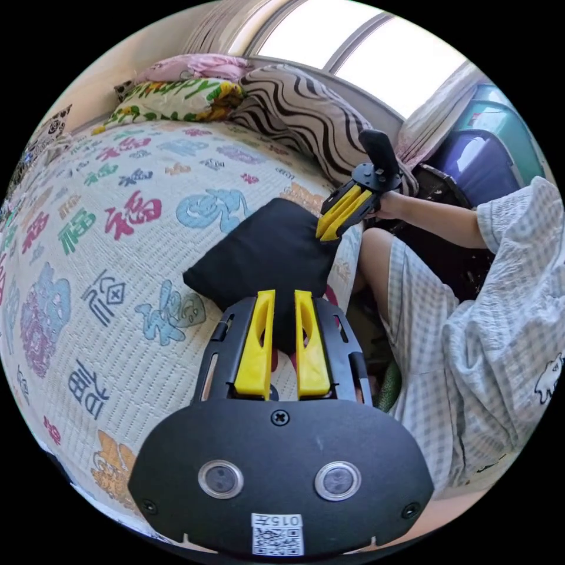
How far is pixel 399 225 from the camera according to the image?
0.62 m

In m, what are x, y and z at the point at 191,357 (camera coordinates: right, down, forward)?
(-0.131, 0.096, 0.197)

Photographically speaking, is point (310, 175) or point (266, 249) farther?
point (310, 175)

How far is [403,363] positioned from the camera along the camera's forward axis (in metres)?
0.32

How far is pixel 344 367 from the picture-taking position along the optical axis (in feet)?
0.22

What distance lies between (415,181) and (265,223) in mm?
833

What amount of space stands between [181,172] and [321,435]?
0.54 meters

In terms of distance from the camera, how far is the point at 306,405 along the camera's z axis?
0.05 m

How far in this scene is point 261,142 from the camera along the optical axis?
663 millimetres

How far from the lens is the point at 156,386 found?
157 millimetres

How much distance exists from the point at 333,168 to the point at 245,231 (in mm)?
610

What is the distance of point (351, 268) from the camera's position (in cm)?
43.4

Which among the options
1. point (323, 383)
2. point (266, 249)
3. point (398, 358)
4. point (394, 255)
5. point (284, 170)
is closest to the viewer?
point (323, 383)

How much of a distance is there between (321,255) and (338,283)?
10.6 centimetres

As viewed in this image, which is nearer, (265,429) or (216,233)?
(265,429)

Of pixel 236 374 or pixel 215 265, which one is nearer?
pixel 236 374

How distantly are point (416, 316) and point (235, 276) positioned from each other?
41.8 centimetres

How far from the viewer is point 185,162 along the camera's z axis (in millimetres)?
350

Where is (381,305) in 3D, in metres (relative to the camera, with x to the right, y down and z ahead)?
(0.290, 0.052, 0.451)

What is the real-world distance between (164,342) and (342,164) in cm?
81.4

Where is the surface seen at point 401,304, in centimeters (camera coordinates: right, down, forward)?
(31.3, 4.3, 38.2)

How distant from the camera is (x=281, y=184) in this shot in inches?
18.90

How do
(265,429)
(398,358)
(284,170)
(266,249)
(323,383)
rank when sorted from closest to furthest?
(265,429) < (323,383) < (266,249) < (398,358) < (284,170)
